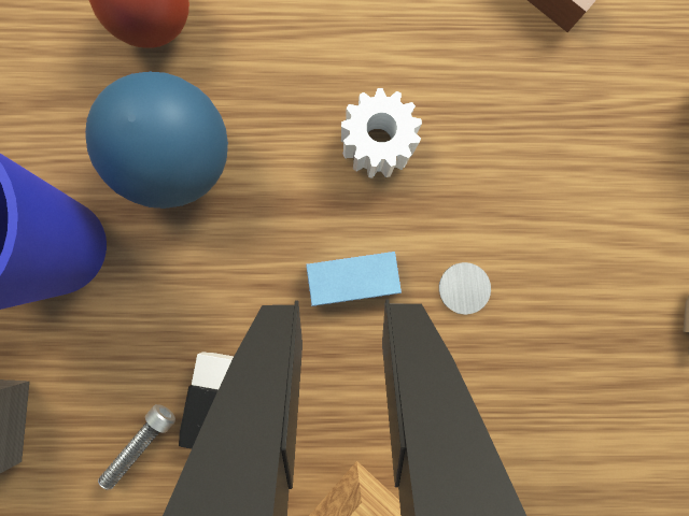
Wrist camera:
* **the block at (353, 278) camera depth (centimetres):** 21.9
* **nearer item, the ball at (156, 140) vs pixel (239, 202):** ball at (156, 140)
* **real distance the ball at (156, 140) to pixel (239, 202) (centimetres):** 6.0
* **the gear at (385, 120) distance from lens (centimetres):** 22.3
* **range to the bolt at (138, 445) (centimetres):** 21.3
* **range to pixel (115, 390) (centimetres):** 22.4
